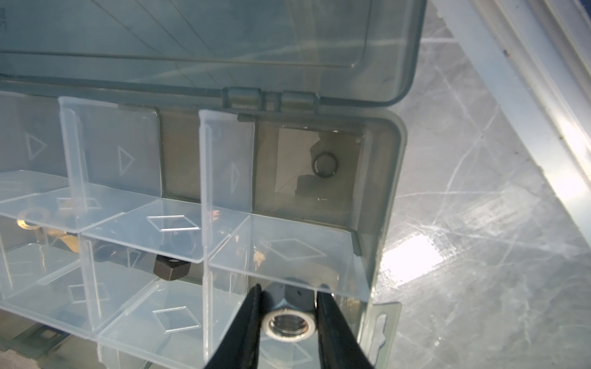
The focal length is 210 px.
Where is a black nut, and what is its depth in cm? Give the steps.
Location: (171, 268)
Edges: (154, 265), (187, 273)
Apparent size = sqrt((187 - 154)^2 + (273 - 265)^2) = 34 px
Actual size ≈ 2.3 cm
Distance = focal length * actual size / apparent size = 210 * 2.3 / 34 = 14.2 cm
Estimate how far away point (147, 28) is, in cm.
13.7
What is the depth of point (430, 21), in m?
0.105
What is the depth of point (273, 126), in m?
0.131
